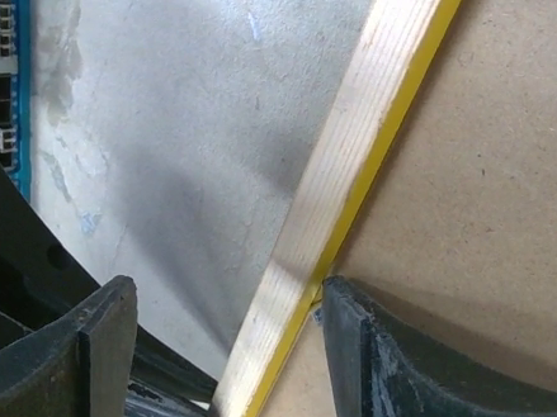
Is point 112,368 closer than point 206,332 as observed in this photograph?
Yes

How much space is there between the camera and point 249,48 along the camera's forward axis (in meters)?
0.175

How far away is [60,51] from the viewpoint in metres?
0.270

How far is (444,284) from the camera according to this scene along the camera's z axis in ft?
0.453

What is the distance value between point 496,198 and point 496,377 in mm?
53

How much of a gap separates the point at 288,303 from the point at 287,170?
4.1 centimetres

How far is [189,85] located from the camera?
200mm

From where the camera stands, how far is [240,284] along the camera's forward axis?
201mm

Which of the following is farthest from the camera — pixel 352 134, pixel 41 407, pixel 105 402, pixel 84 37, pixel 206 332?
pixel 84 37

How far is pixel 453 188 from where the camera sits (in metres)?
0.132

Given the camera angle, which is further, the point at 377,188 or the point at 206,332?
the point at 206,332

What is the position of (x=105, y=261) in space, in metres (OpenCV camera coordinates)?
(-0.090, 0.028, 0.279)

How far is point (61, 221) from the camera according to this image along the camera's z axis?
0.311 m

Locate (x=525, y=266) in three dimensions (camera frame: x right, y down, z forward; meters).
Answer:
(0.054, 0.013, 0.124)

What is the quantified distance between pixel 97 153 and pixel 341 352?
18.3cm

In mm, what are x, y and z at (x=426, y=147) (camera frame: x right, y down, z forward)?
(35, -14, 134)

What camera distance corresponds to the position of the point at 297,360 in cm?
17.9

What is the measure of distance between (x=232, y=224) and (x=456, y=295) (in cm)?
8.7

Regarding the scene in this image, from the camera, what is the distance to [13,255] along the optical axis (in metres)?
0.152

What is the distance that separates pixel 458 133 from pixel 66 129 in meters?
0.218

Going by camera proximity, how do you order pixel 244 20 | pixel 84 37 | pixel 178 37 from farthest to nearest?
pixel 84 37, pixel 178 37, pixel 244 20

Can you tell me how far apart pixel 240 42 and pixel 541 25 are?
92 mm

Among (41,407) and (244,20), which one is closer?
(41,407)
